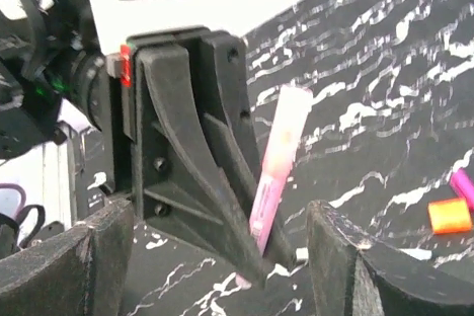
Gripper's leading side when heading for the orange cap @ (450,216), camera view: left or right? right
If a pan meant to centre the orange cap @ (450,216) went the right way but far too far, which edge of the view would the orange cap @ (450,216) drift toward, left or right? left
